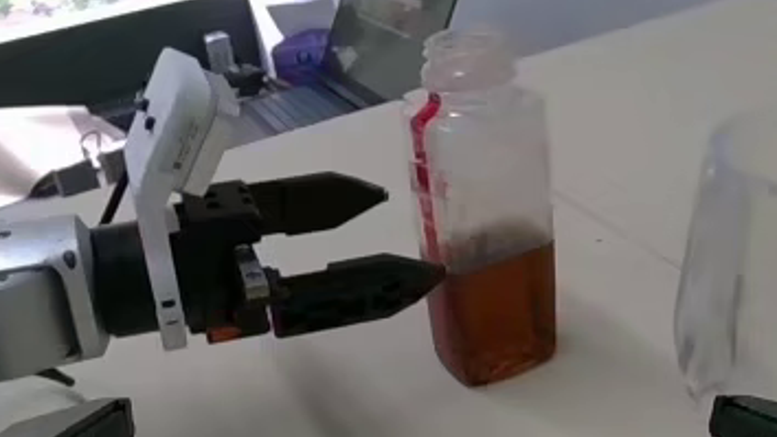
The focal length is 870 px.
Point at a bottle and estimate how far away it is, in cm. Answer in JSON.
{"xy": [481, 174], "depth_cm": 34.6}
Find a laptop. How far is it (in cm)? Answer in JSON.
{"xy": [363, 58], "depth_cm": 118.4}
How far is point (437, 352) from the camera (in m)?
0.424
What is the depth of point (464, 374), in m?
0.404
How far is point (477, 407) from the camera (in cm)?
40.1
